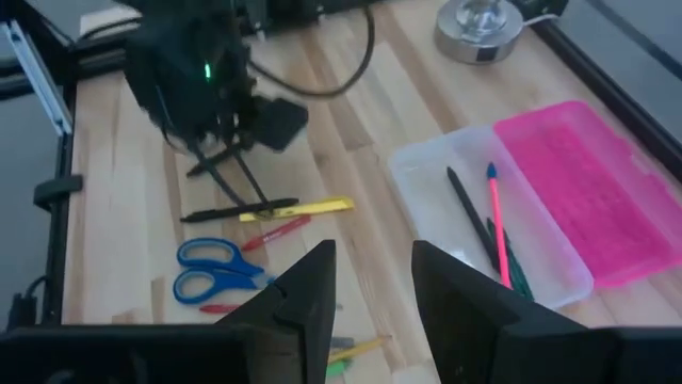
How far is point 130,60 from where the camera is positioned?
9.61 inches

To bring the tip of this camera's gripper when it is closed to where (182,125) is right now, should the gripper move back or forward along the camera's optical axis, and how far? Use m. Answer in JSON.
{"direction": "forward", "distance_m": 0.201}

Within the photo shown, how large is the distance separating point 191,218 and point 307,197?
14.3 cm

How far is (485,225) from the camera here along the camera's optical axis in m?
0.396

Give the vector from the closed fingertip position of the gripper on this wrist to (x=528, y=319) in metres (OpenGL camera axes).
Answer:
(0.022, -0.003, 0.049)

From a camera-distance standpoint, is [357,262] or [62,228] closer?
[357,262]

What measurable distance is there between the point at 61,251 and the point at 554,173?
0.607 m

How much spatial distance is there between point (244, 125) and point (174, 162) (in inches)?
6.23

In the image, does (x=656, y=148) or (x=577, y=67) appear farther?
(x=577, y=67)

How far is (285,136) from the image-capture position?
36.0 cm

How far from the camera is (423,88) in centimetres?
50.8

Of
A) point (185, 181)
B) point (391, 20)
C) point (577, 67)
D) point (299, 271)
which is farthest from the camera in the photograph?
point (391, 20)

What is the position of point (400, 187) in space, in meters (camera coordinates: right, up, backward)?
(0.072, 0.009, -0.424)

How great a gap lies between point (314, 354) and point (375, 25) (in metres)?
0.606

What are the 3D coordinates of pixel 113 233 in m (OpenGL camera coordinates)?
(-0.279, -0.048, -0.422)

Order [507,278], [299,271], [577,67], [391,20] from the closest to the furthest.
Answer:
[299,271] < [507,278] < [577,67] < [391,20]

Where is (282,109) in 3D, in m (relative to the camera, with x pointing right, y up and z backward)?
(-0.062, 0.091, -0.372)

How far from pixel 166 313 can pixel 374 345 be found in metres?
0.224

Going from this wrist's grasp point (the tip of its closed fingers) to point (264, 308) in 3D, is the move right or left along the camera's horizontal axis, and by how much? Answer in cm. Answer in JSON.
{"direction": "left", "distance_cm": 2.5}

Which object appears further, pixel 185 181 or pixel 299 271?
pixel 185 181

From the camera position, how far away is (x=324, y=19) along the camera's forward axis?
598 millimetres

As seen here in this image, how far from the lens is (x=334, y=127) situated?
48.1 centimetres

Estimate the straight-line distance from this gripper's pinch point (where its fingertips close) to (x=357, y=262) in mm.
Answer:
284

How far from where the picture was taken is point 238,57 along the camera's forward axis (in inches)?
13.28

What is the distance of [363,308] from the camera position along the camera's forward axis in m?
0.363

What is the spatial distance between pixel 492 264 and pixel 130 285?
1.318 ft

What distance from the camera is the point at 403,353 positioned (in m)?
0.340
